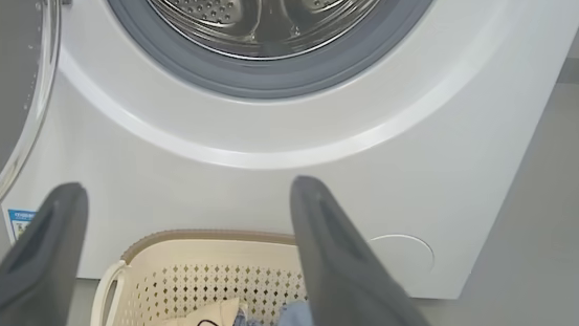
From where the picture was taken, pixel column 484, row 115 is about 55.3 cm away.
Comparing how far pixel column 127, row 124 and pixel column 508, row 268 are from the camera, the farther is pixel column 508, row 268.
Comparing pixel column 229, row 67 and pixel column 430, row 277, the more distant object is pixel column 430, row 277.
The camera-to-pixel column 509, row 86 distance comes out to 53.5 cm.
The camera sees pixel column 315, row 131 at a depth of 56.7 cm.
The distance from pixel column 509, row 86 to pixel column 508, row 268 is 37.0 cm.
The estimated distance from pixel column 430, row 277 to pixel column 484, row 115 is 23.4 cm.
